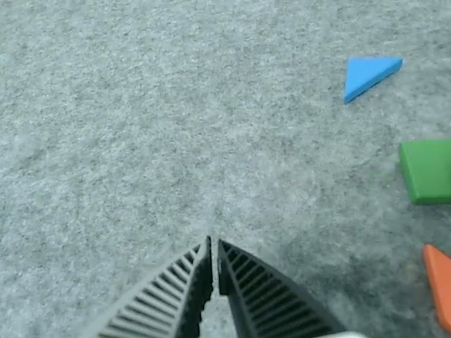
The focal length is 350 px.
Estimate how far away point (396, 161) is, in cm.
20.3
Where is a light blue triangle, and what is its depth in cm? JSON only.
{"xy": [367, 72], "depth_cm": 22.9}
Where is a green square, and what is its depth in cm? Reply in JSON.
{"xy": [434, 165], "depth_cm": 18.4}
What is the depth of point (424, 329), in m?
0.156
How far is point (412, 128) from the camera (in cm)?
21.3
